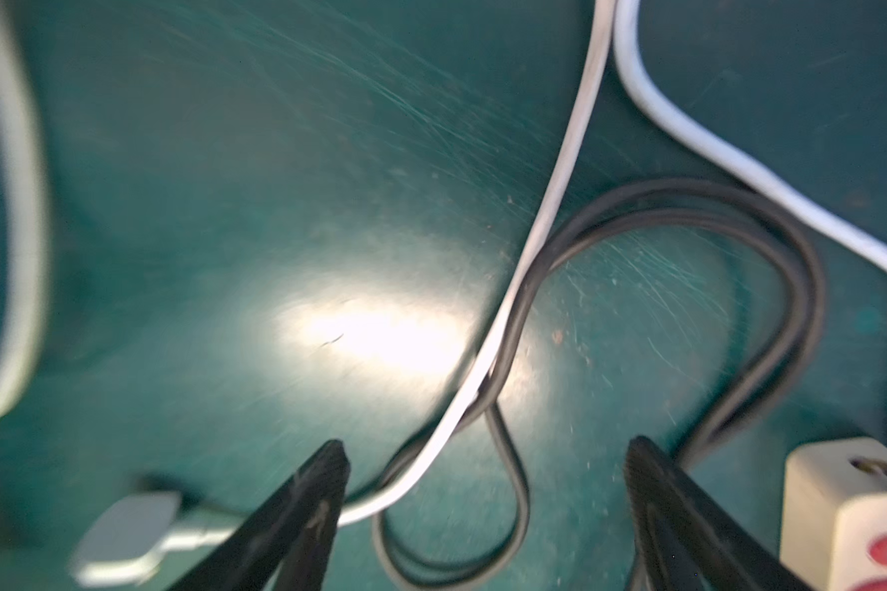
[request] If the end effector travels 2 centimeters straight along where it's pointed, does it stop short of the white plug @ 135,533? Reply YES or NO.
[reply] YES
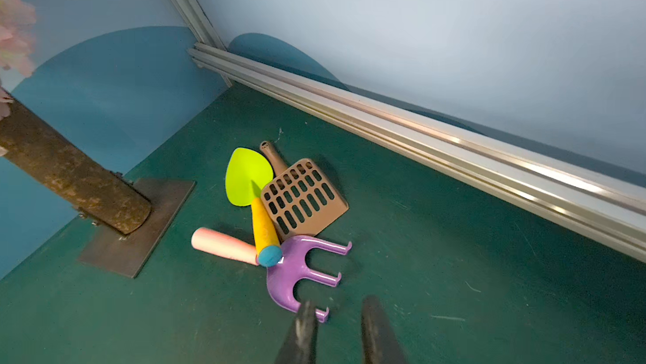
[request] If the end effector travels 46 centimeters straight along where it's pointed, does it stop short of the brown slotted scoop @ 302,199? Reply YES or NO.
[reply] NO
